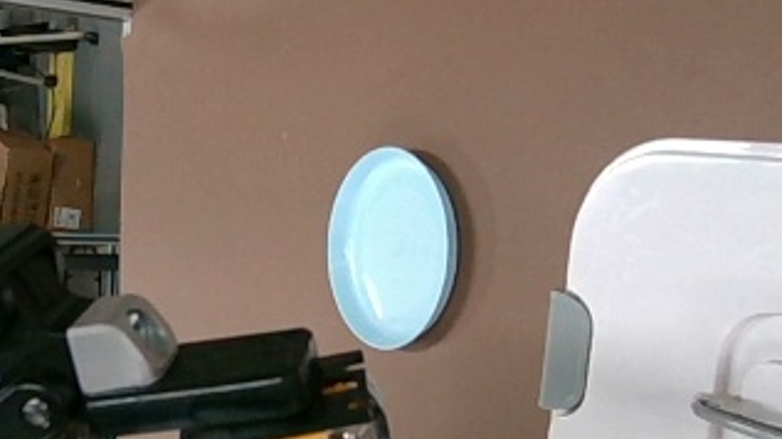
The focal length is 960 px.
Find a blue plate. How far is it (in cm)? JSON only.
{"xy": [393, 220], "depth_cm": 88.3}
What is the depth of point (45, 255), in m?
0.16
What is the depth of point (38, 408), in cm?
14.7
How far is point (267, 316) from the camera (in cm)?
107.8
